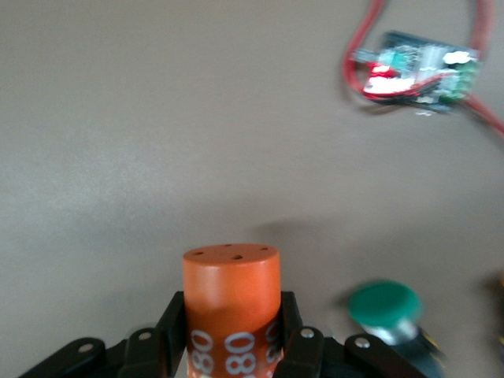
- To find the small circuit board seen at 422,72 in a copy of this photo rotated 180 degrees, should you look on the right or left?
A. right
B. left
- B.
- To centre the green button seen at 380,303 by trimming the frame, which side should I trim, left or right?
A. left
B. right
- A.
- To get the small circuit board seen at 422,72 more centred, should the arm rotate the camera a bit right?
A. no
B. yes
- B.
